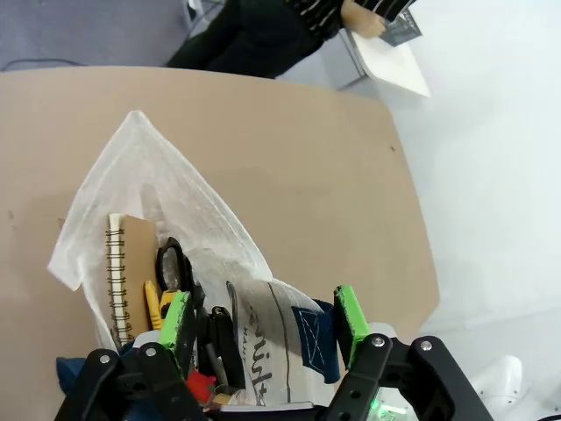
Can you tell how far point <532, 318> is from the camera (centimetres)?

It's 107.9 cm away.

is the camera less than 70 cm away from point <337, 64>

No.

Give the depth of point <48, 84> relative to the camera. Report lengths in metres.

Roughly 0.272 m.

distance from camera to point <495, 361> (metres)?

Close to 0.649 m.

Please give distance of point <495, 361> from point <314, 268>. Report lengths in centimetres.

About 59.3 cm apart.

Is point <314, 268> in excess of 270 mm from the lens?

Yes.

